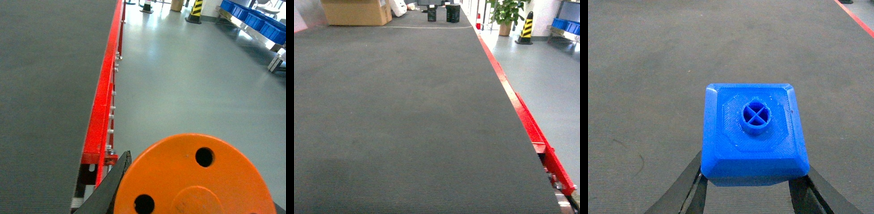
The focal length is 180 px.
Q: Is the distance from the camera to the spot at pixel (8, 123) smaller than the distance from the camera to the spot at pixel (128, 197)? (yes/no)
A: no
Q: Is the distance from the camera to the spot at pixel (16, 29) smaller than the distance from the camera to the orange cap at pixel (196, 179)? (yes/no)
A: no
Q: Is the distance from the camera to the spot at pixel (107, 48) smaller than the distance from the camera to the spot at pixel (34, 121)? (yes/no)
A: no
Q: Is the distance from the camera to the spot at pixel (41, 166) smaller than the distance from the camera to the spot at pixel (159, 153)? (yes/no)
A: no
